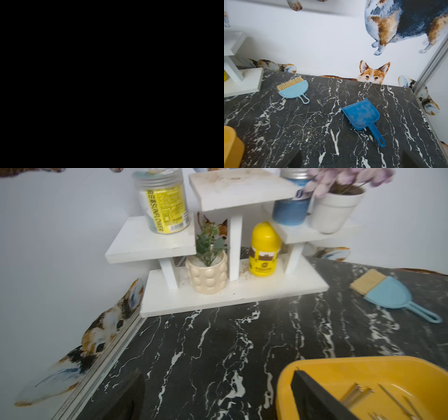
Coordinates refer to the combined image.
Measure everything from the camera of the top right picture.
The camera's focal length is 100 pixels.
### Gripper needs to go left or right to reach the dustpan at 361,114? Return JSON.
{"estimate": "right"}

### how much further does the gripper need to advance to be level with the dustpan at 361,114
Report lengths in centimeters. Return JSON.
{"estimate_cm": 26.2}

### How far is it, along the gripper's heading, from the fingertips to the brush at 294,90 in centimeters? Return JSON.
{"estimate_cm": 34.4}

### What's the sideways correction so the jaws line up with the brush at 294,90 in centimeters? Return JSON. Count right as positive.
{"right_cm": -25.0}

